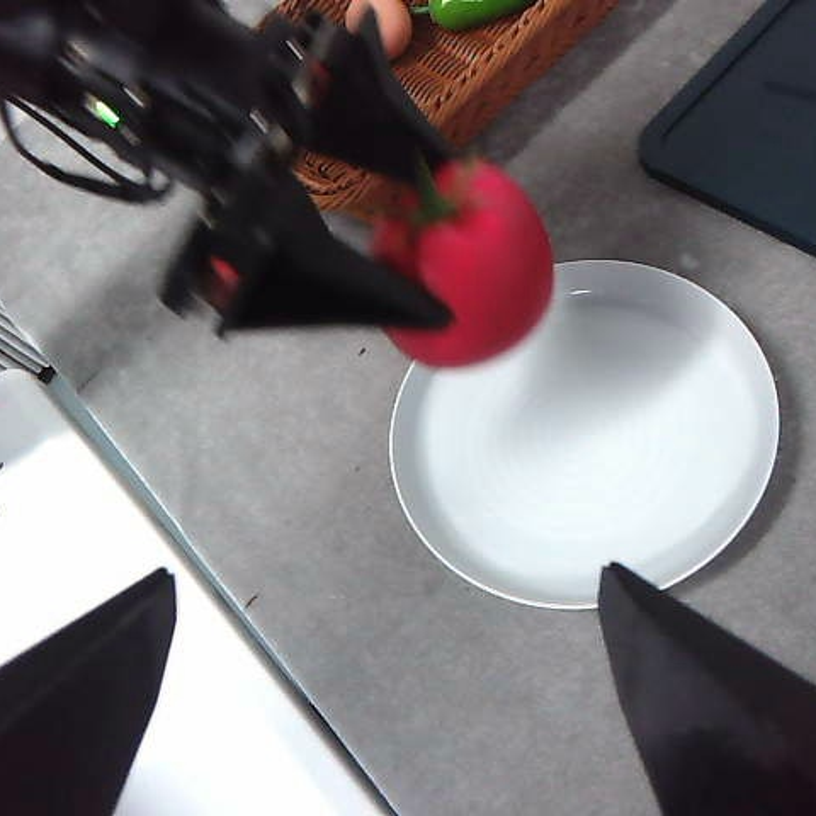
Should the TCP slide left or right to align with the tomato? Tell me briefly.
From what I can see, right.
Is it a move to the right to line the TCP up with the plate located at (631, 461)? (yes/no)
Yes
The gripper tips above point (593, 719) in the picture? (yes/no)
Yes.
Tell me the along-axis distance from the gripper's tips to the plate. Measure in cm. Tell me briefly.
Around 23.0 centimetres forward.
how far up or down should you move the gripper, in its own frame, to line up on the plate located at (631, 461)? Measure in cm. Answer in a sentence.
The gripper should go 8.6 centimetres down.
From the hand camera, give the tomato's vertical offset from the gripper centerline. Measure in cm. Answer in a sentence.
Jog 2.1 centimetres up.
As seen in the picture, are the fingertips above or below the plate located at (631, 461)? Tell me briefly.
The fingertips appear below the plate located at (631, 461) in the picture.
